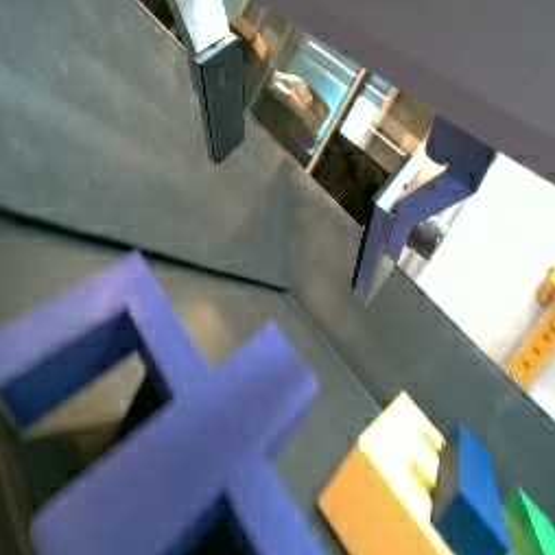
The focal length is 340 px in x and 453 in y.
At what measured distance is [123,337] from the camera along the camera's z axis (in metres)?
0.15

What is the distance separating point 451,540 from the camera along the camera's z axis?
8.87 inches

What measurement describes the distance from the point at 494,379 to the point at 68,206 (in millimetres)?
541

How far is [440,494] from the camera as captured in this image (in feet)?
0.86

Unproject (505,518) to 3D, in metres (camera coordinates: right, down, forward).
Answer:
(0.236, 0.187, 0.354)

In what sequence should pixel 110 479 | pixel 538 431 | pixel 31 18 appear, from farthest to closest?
pixel 538 431, pixel 31 18, pixel 110 479

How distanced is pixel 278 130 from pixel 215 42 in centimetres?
321.2

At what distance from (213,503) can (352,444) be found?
0.966 feet

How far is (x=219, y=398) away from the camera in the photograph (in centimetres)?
13.2

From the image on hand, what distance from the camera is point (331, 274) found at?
1.934 feet

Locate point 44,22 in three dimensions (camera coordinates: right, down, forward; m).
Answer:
(-0.187, -0.154, 0.268)

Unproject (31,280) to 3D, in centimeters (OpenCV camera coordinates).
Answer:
(-15.9, 0.2, 21.6)

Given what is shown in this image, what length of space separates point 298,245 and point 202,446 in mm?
514

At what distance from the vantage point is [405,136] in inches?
104.83

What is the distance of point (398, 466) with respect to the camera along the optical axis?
0.26 meters

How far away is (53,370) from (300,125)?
10.396ft

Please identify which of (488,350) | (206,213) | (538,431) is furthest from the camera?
(488,350)

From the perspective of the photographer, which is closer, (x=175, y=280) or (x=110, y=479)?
(x=110, y=479)

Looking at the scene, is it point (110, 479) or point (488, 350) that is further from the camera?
point (488, 350)

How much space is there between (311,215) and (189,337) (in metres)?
0.51

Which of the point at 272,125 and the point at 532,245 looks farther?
the point at 272,125

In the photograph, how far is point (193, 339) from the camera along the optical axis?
0.30m

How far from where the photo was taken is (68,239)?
27.3cm
